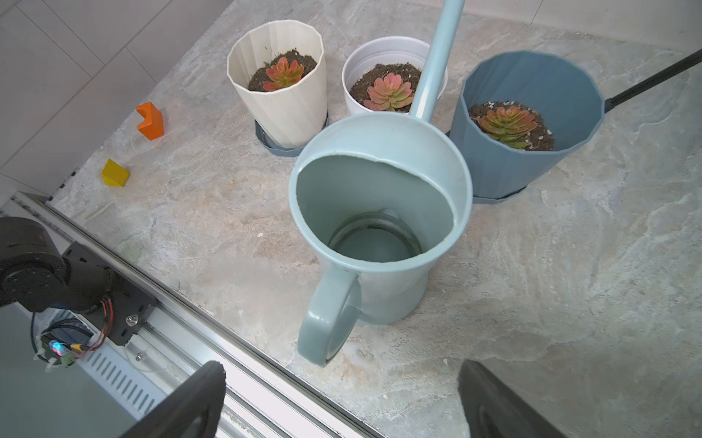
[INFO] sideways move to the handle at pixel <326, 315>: 0.9 cm to the left
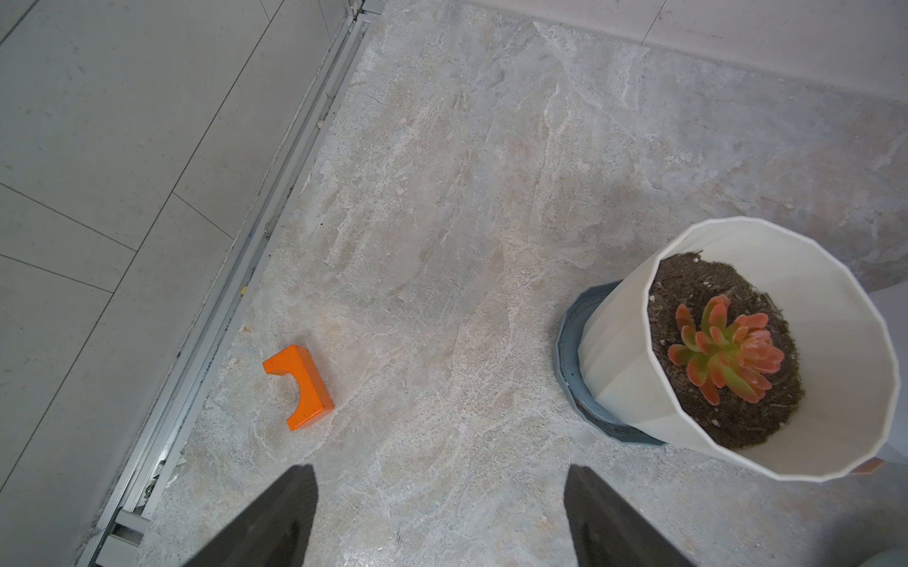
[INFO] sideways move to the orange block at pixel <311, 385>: 10.6 cm to the left
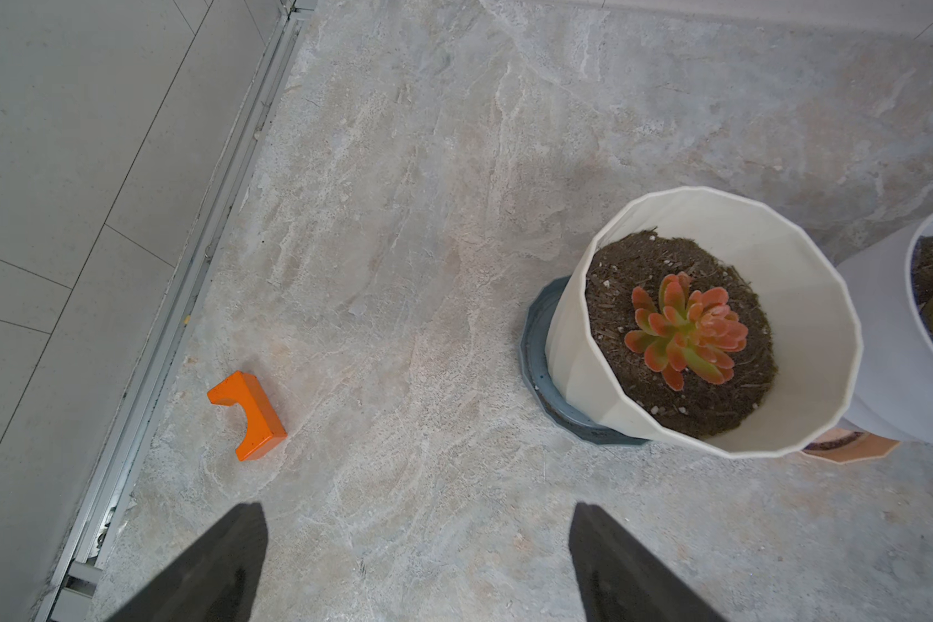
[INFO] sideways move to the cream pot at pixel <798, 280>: 21.4 cm to the right
